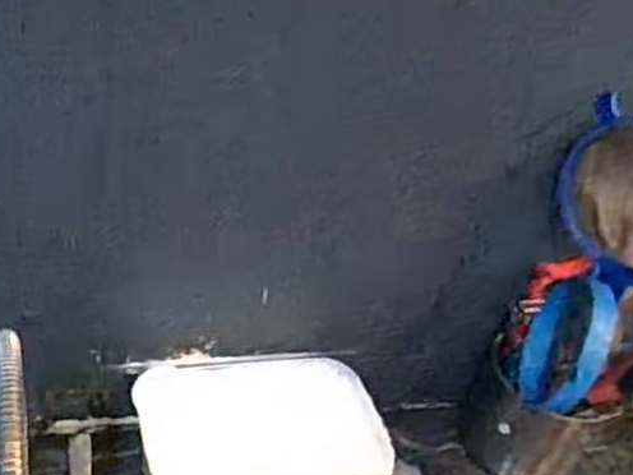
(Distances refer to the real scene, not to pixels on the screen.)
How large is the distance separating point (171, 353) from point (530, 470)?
0.35 meters

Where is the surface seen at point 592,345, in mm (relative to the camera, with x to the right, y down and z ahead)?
(195, 83, 686)

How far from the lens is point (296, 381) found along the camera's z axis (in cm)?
75.2

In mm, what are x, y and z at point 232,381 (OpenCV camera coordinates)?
(-74, 125, 741)

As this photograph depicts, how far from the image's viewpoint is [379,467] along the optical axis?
2.251ft

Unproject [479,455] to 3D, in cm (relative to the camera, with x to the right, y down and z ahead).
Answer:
(14.7, 20.8, 84.5)

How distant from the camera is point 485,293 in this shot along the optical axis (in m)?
0.80

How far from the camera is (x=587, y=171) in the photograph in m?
0.72

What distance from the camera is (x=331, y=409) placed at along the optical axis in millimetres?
735

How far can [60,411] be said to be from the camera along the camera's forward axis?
739 mm

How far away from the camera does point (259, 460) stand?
0.68 metres

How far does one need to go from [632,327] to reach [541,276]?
90 mm

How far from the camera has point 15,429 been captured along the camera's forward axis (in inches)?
15.19

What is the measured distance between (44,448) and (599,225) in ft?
1.54

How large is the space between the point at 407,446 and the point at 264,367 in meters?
0.16

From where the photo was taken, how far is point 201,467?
0.67 m
